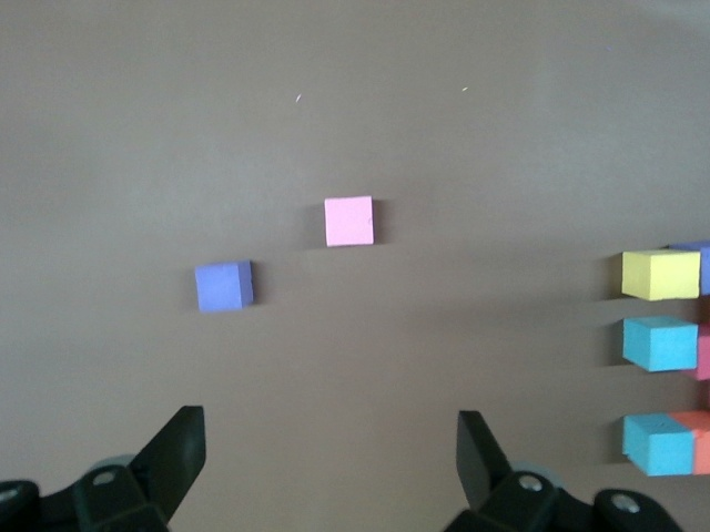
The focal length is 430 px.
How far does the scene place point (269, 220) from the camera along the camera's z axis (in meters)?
0.611

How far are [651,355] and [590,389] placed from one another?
4.07 inches

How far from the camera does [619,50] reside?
572 millimetres

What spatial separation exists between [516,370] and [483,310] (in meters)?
0.104

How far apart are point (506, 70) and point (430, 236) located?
0.246m

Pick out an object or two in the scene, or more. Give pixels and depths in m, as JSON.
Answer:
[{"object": "loose purple block", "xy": [223, 286], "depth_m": 0.565}, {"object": "loose pink block", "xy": [348, 222], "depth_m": 0.547}]

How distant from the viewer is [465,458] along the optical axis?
0.144 m

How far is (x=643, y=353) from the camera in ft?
1.892

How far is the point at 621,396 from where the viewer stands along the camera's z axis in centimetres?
63.2

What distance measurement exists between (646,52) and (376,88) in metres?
0.364

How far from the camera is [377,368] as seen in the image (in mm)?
634

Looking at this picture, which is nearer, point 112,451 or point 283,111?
point 283,111

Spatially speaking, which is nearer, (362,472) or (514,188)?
(514,188)

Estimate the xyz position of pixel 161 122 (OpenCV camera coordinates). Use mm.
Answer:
(-275, -207, 597)

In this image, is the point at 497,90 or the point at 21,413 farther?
the point at 21,413

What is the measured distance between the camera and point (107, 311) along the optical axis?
2.076 feet

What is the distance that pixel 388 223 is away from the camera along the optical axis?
0.607 meters

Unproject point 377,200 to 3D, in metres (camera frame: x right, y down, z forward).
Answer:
(0.027, -0.099, 0.604)
